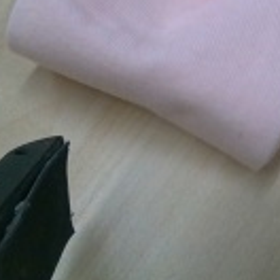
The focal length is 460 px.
(1) How far is the cloth at (208,9) to point (266,260)?
[A] 1.5 in
[B] 9.9 in
[C] 2.9 in
[D] 5.3 in
Solution: C
(2) how far away is the cloth at (208,9) from the camera in this shot
[A] 19.4 in
[B] 10.1 in
[C] 5.2 in
Solution: C
(3) Which object has the greater depth, point (206,30) or point (58,79)?
[A] point (206,30)
[B] point (58,79)
Solution: B
(4) Distance of point (266,260) from the lens?
[A] 8.0 in
[B] 2.9 in
[C] 4.8 in
[D] 13.2 in
Solution: C
(5) I'd like to know the distance between point (134,190) and point (58,79).
[A] 1.7 in
[B] 3.0 in
Solution: A
